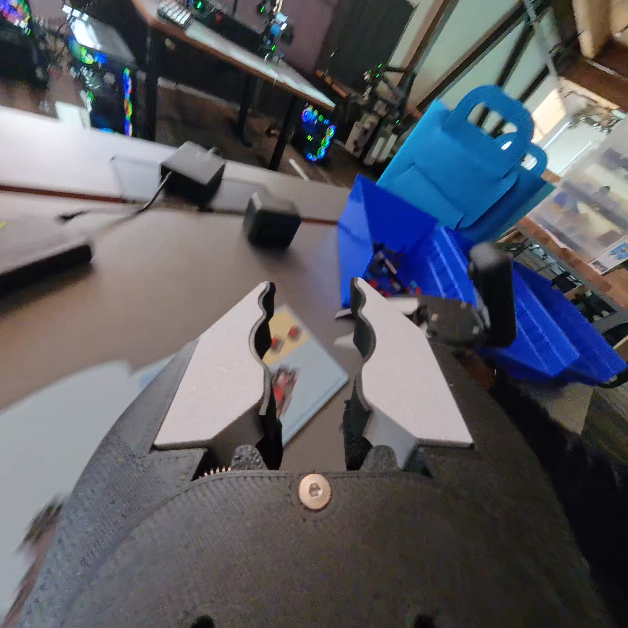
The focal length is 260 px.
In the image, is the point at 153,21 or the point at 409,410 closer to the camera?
the point at 409,410

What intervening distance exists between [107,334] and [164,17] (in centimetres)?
185.2

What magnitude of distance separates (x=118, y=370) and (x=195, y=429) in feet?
0.570

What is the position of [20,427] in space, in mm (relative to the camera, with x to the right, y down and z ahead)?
(-175, 68, 157)

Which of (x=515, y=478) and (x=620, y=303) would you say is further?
(x=620, y=303)

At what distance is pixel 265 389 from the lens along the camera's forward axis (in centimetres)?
7.6

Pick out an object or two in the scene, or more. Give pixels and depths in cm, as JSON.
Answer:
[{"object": "blue bag", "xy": [469, 163], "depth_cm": 57.2}]

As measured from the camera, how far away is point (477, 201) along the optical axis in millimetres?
579

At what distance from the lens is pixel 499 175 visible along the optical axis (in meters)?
0.542

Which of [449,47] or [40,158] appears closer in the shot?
[40,158]

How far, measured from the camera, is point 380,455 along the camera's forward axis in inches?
2.34

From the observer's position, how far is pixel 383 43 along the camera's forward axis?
355.4 centimetres

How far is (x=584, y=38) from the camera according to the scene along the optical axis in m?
4.726

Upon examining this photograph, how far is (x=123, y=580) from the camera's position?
40mm

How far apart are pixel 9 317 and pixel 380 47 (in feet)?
16.644

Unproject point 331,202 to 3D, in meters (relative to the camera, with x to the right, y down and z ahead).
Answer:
(0.044, -0.272, 0.645)

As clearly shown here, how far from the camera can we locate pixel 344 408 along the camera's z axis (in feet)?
0.979

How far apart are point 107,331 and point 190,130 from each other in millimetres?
2805
